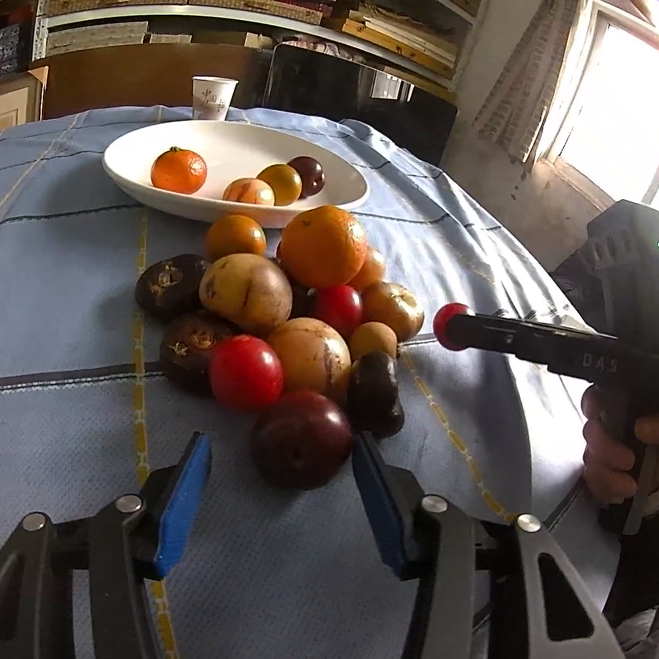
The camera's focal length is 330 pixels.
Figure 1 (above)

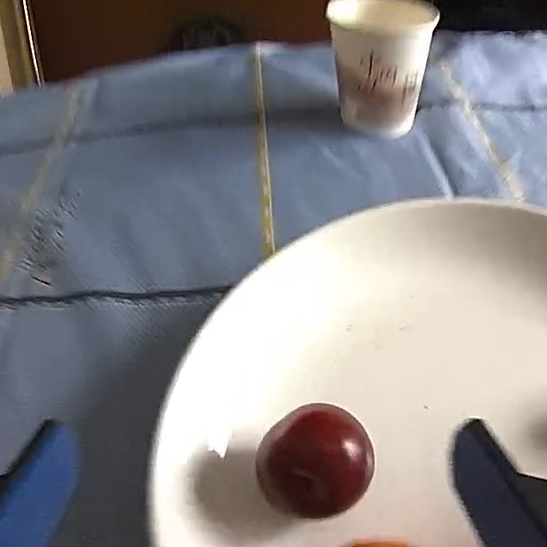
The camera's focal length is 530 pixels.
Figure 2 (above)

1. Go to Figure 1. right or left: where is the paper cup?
left
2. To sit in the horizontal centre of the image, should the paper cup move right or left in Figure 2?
left
